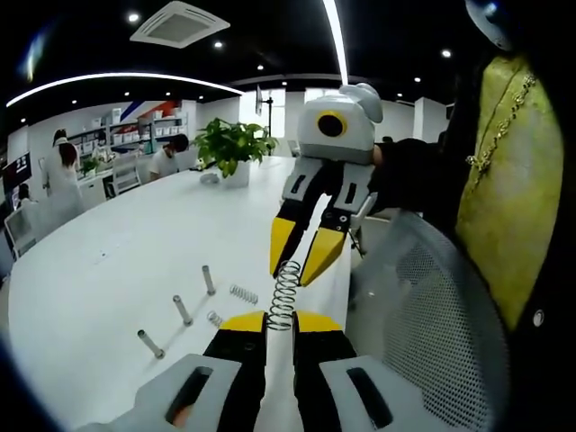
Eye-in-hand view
(1) Answer this for the image: the point at (426, 293) closer to the camera than the point at (272, 345)?
Solution: Yes.
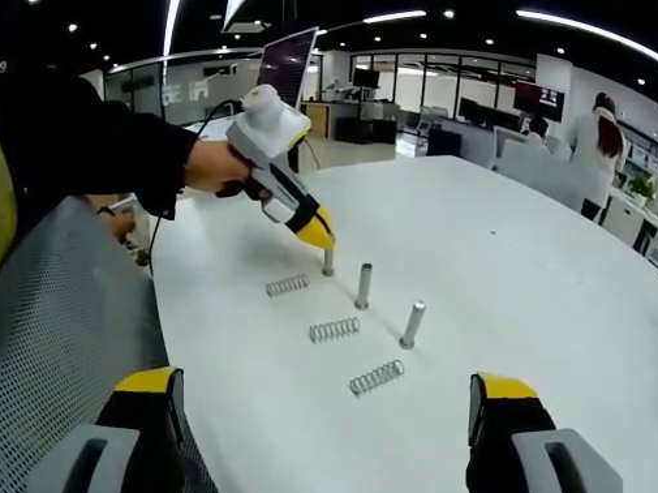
(2) Answer this for the image: the point at (401, 444) closer to the camera than the point at (399, 46)?
Solution: Yes.
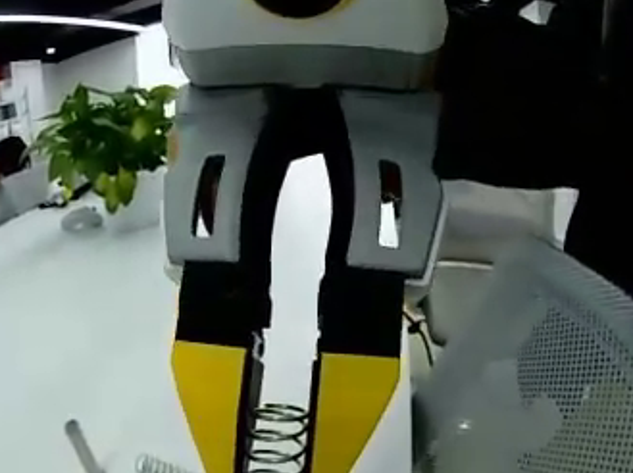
(3) Answer this for the image: the point at (243, 389) closer to the camera than the point at (497, 197)?
Solution: Yes.
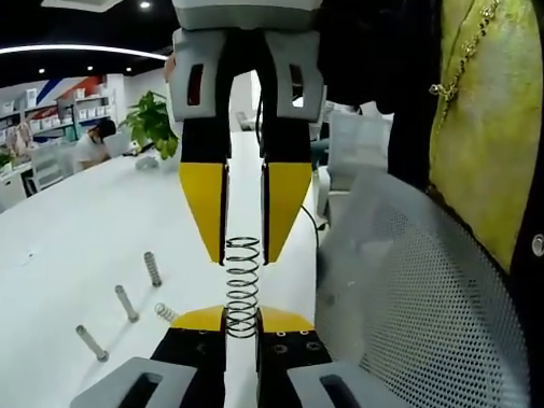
(4) Answer this for the image: the point at (78, 81) closer to the camera than the point at (99, 160)?
Solution: No.
